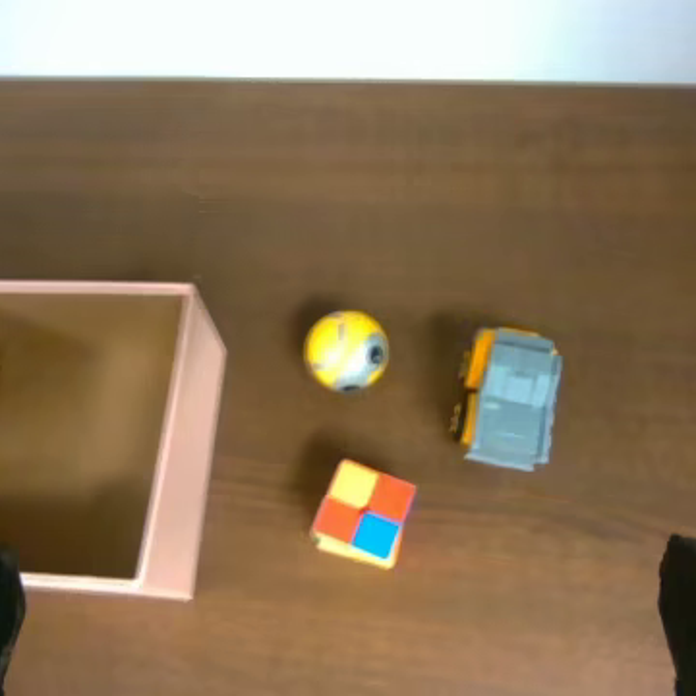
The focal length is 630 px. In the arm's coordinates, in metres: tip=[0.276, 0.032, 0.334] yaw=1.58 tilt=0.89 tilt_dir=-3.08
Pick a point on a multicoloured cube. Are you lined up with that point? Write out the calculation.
Multicoloured cube: at (364, 505)
Going straight down, the gripper lands at: (357, 635)
Error right in the image ≈ 0.006 m
Error up in the image ≈ 0.073 m
Image right, in the arm's axes = (cos(yaw), sin(yaw)) = (cos(1.58), sin(1.58)) = (-0.009, 1.000)
Image up, in the arm's axes = (-sin(yaw), cos(yaw)) = (-1.000, -0.009)
Move = error right × image right + error up × image up = 0.006 × (-0.009, 1.000) + 0.073 × (-1.000, -0.009) = (-0.073, 0.005) m
New position = tip + move = (0.276, 0.032) + (-0.073, 0.005) = (0.203, 0.037) m
Distance to move = √((-0.073)² + 0.005²) = 0.073 m
Lined up (within 0.02 m)? 0.073 ≥ 0.02, so no
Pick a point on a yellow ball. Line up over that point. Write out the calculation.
Yellow ball: at (348, 345)
Going straight down, the gripper lands at: (357, 635)
Error right in the image ≈ -0.002 m
Error up in the image ≈ 0.181 m
Image right, in the arm's axes = (cos(yaw), sin(yaw)) = (cos(1.58), sin(1.58)) = (-0.009, 1.000)
Image up, in the arm's axes = (-sin(yaw), cos(yaw)) = (-1.000, -0.009)
Move = error right × image right + error up × image up = -0.002 × (-0.009, 1.000) + 0.181 × (-1.000, -0.009) = (-0.181, -0.004) m
New position = tip + move = (0.276, 0.032) + (-0.181, -0.004) = (0.095, 0.028) m
Distance to move = √((-0.181)² + (-0.004)²) = 0.181 m
Already lined up (within 0.02 m)? 0.181 ≥ 0.02, so no
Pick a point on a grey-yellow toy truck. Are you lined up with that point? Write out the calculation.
Grey-yellow toy truck: at (511, 366)
Going straight down, the gripper lands at: (357, 635)
Error right in the image ≈ 0.100 m
Error up in the image ≈ 0.154 m
Image right, in the arm's axes = (cos(yaw), sin(yaw)) = (cos(1.58), sin(1.58)) = (-0.009, 1.000)
Image up, in the arm's axes = (-sin(yaw), cos(yaw)) = (-1.000, -0.009)
Move = error right × image right + error up × image up = 0.100 × (-0.009, 1.000) + 0.154 × (-1.000, -0.009) = (-0.155, 0.099) m
New position = tip + move = (0.276, 0.032) + (-0.155, 0.099) = (0.121, 0.131) m
Distance to move = √((-0.155)² + 0.099²) = 0.184 m
Lined up (within 0.02 m)? 0.184 ≥ 0.02, so no
